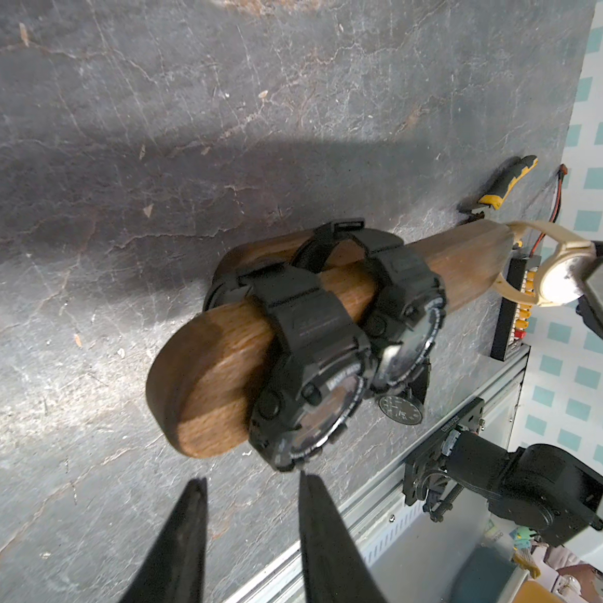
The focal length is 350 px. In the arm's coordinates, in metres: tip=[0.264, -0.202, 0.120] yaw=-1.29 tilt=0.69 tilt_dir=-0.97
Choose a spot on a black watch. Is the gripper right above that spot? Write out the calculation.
Black watch: pixel (315, 387)
Going straight down, the gripper lands at: (204, 449)
Gap right in the picture ≈ 0.025 m
Gap up in the picture ≈ 0.022 m
Picture right, in the arm's axes = (cos(yaw), sin(yaw)) = (cos(-1.29), sin(-1.29)) = (0.277, -0.961)
Picture up, in the arm's axes = (-sin(yaw), cos(yaw)) = (0.961, 0.277)
Move = gap right * picture right + gap up * picture up = 0.025 * (0.277, -0.961) + 0.022 * (0.961, 0.277) = (0.028, -0.018) m
Goal = tip + move = (0.264, -0.202) + (0.028, -0.018) = (0.292, -0.220) m
Distance to move = sqrt(0.028^2 + (-0.018)^2) = 0.033 m
Lined up (within 0.02 m)? 0.033 >= 0.02, so no
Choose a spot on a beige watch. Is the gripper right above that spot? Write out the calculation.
Beige watch: pixel (557, 282)
Going straight down, the gripper lands at: (204, 449)
Gap right in the picture ≈ 0.225 m
Gap up in the picture ≈ 0.028 m
Picture right, in the arm's axes = (cos(yaw), sin(yaw)) = (cos(-1.29), sin(-1.29)) = (0.277, -0.961)
Picture up, in the arm's axes = (-sin(yaw), cos(yaw)) = (0.961, 0.277)
Move = gap right * picture right + gap up * picture up = 0.225 * (0.277, -0.961) + 0.028 * (0.961, 0.277) = (0.089, -0.208) m
Goal = tip + move = (0.264, -0.202) + (0.089, -0.208) = (0.353, -0.410) m
Distance to move = sqrt(0.089^2 + (-0.208)^2) = 0.226 m
Lined up (within 0.02 m)? 0.226 >= 0.02, so no
